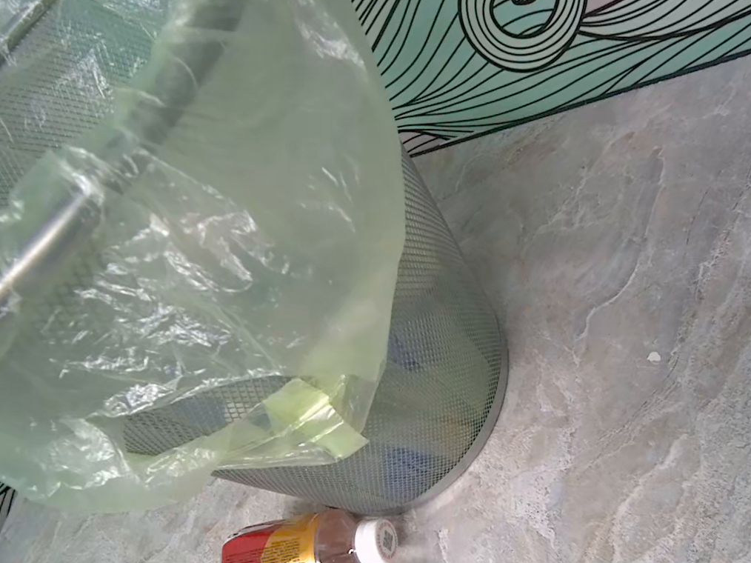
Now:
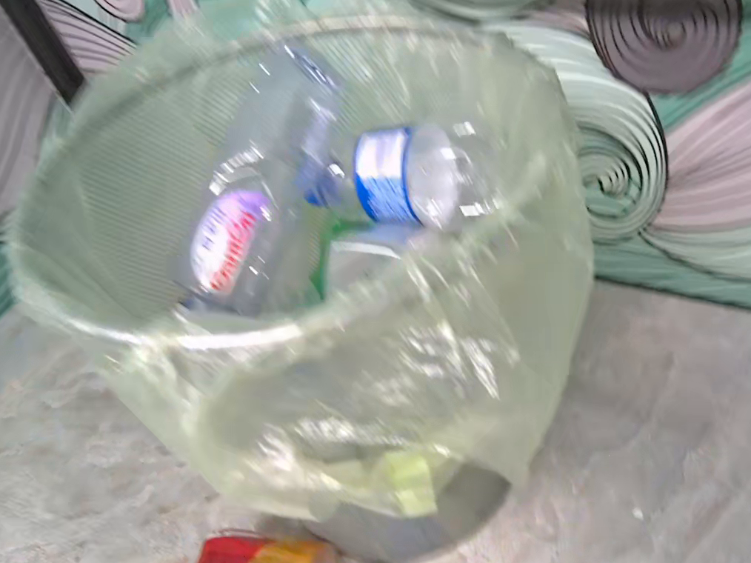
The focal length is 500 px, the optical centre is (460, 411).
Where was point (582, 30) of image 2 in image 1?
out of view
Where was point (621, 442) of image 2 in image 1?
[620, 283]
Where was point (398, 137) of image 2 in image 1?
hidden
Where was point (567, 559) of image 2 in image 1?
[585, 437]
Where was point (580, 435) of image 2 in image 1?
[571, 296]
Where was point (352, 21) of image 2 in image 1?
out of view
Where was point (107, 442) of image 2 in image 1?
hidden
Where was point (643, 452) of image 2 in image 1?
[647, 284]
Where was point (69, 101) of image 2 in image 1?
hidden
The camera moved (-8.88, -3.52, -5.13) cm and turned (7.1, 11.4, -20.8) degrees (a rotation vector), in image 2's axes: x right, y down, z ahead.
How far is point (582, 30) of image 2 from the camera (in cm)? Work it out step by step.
In image 1: out of view, so can't triangulate
Estimated depth ≈ 43.9 cm
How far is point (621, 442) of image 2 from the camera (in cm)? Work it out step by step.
In image 1: (620, 283)
Lens distortion: small, but non-square pixels can throw off triangulation
Estimated depth ≈ 46.8 cm
